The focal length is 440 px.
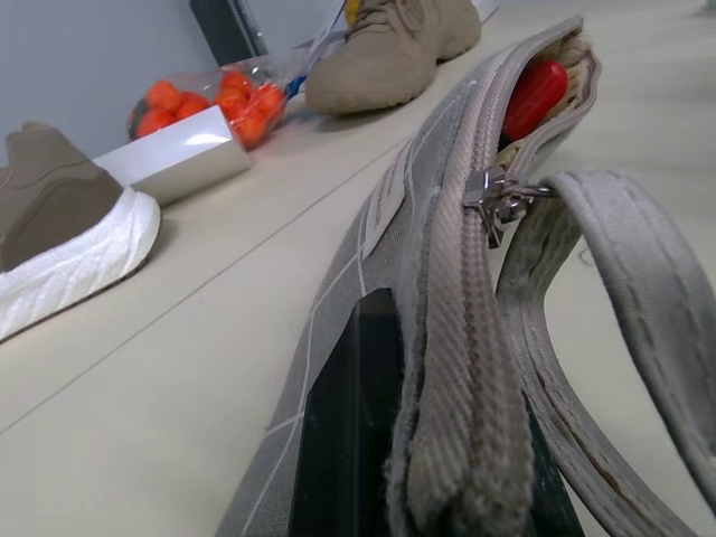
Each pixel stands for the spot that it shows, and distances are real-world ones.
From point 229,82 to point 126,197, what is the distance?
222mm

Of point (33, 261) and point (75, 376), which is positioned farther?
point (33, 261)

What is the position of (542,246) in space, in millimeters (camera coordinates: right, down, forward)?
(35, -5, 84)

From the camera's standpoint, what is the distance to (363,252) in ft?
0.42

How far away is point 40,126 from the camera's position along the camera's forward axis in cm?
28.7

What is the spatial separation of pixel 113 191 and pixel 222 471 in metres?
0.24

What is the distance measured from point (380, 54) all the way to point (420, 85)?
0.157 ft

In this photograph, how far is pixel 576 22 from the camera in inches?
5.94

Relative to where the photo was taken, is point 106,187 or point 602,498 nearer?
point 602,498

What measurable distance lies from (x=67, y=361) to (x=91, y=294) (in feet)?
0.24

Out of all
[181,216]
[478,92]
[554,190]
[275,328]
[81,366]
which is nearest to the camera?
[554,190]

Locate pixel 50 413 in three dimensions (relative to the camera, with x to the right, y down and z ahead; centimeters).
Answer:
(-14.2, 6.6, 20.3)

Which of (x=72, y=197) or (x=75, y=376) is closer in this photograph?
(x=75, y=376)

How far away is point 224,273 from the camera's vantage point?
0.26 m

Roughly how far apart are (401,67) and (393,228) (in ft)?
1.09

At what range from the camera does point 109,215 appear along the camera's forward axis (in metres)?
0.30

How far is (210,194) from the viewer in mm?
399

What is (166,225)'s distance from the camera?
14.68 inches

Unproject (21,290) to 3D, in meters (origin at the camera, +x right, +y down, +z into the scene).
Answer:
(-0.216, 0.013, 0.281)

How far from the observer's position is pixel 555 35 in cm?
14.3

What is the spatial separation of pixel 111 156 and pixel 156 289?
0.15 meters

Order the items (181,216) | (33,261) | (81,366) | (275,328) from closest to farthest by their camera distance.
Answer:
(275,328), (81,366), (33,261), (181,216)

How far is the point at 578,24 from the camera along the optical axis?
15.1cm
